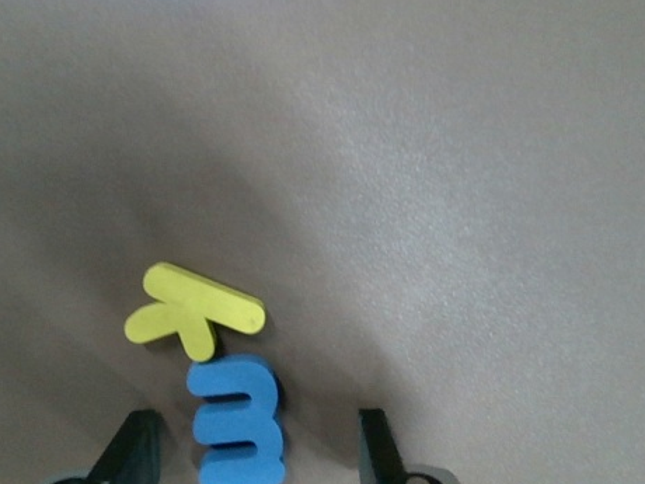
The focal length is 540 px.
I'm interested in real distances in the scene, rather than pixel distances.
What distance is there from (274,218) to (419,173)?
4.1cm

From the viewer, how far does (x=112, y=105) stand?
0.140 meters

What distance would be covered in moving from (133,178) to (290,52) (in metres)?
0.054

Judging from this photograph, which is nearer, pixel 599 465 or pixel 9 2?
pixel 9 2

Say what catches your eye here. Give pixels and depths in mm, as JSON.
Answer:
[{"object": "blue letter", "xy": [240, 425], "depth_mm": 144}, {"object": "yellow letter", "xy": [194, 307], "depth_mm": 141}]

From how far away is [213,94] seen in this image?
0.142 meters

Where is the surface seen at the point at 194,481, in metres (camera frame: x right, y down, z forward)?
(-0.036, 0.068, 0.152)

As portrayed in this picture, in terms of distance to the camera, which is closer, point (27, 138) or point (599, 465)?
point (27, 138)

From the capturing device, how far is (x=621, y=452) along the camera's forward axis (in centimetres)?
16.2

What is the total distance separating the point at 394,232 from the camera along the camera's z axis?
0.492ft

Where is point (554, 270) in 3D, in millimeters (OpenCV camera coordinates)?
(65, 8, 155)

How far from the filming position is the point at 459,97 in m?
0.148

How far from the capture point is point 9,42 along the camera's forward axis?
0.137 metres

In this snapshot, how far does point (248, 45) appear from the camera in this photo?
0.142 metres

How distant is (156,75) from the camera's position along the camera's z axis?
0.141 m

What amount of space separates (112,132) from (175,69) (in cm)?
2.4

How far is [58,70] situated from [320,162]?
73mm
